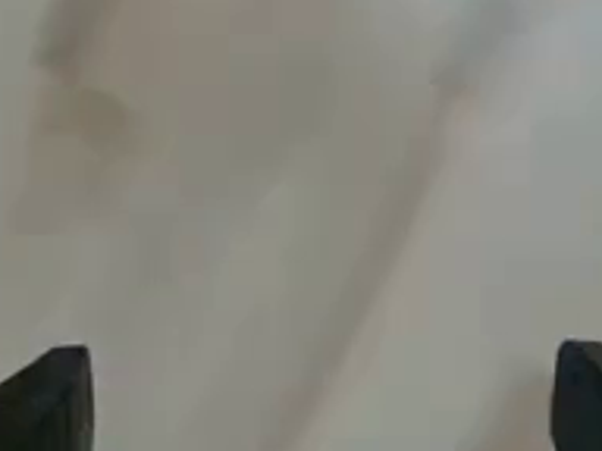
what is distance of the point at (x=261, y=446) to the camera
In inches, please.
13.0 inches.
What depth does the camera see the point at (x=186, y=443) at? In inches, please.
13.0 inches.
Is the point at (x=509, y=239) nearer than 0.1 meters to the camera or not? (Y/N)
N.
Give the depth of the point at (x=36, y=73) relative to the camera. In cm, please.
29.9 centimeters.
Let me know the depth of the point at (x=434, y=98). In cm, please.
30.6 centimeters.
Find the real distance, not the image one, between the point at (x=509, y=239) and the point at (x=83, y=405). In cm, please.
23.4 centimeters.
